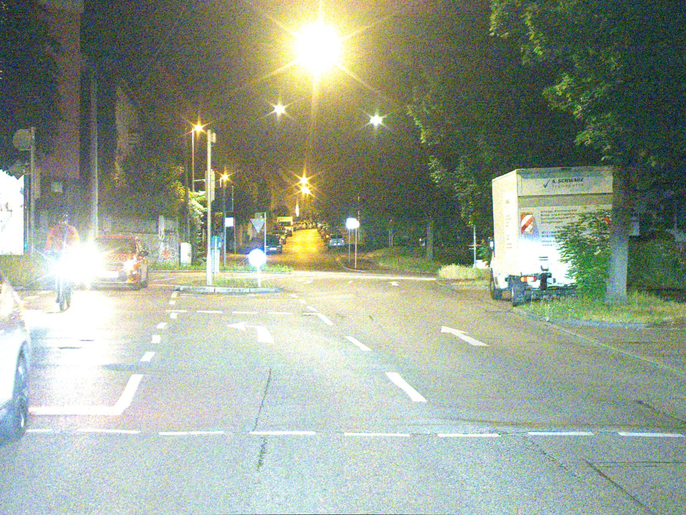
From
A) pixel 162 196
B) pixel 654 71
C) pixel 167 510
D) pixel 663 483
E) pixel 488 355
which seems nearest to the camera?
pixel 167 510

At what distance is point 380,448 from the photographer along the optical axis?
10.8m

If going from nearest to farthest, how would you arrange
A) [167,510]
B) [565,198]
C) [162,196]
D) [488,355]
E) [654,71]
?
1. [167,510]
2. [488,355]
3. [654,71]
4. [565,198]
5. [162,196]

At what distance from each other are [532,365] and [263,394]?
4910 mm

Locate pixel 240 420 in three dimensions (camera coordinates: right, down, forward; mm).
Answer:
(-863, 1355, 12325)

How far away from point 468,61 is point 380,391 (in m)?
29.7

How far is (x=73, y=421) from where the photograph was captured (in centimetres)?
1207

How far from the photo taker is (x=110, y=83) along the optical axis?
226ft

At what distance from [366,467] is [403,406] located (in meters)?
3.63

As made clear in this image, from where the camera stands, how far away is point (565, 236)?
1247 inches

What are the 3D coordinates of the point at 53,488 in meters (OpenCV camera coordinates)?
(-1.76, 1.39, 8.90)

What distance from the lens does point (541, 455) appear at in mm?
10597

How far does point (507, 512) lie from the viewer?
8.34 meters

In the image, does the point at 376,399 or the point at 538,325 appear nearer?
the point at 376,399

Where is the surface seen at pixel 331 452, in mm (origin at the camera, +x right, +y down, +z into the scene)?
(-85, 1389, 10559)

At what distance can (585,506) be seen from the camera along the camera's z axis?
28.0 feet

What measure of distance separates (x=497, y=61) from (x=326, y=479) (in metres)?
37.8

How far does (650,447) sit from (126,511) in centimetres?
444

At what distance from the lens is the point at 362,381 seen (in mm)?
16100

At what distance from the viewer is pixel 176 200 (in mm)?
74535

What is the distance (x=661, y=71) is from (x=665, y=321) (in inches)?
180

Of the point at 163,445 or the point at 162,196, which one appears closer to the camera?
the point at 163,445
